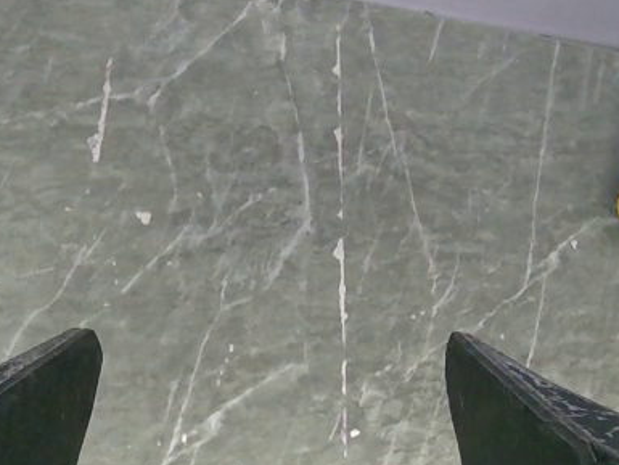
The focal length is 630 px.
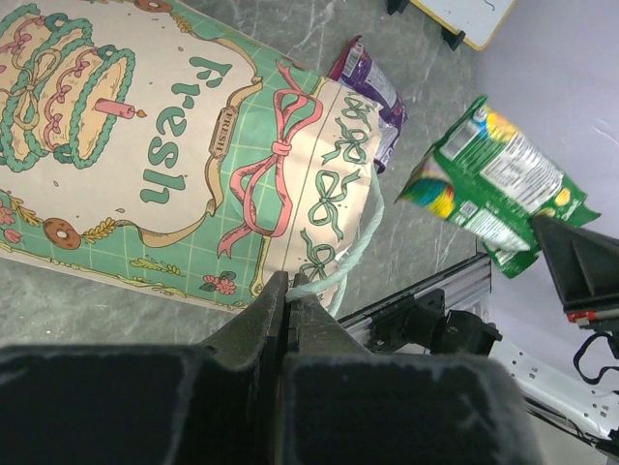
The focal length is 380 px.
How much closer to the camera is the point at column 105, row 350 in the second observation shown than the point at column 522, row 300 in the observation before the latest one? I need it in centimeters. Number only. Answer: 59.0
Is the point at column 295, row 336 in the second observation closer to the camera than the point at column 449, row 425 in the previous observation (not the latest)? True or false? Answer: true
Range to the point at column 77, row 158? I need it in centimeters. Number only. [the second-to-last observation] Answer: 54.4
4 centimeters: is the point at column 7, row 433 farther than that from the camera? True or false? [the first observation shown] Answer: true
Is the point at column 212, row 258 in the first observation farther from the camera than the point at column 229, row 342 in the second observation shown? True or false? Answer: true
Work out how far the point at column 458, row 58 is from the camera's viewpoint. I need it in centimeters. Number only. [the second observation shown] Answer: 67.8
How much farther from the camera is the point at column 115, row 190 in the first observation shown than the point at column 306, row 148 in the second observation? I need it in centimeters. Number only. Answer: 38.3
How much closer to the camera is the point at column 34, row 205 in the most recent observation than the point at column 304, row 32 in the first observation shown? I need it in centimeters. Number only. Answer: 48.3
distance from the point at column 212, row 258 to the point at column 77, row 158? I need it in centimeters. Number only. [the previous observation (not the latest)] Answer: 14.5
